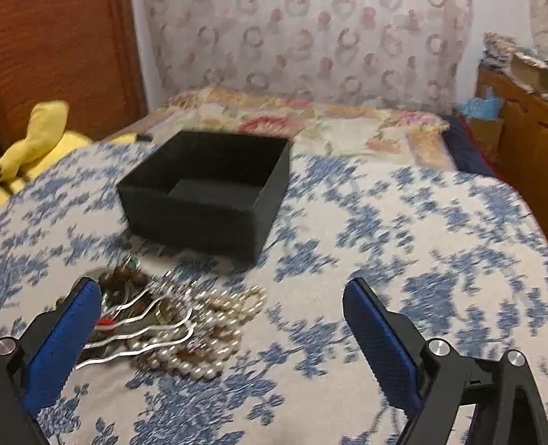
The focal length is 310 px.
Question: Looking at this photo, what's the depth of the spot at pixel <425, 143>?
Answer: Roughly 110.0 cm.

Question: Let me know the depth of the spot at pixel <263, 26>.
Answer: Somewhere near 180.9 cm.

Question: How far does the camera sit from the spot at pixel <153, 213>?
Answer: Roughly 24.9 cm.

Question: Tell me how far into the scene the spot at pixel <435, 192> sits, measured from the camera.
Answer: It's roughly 33.3 cm from the lens.

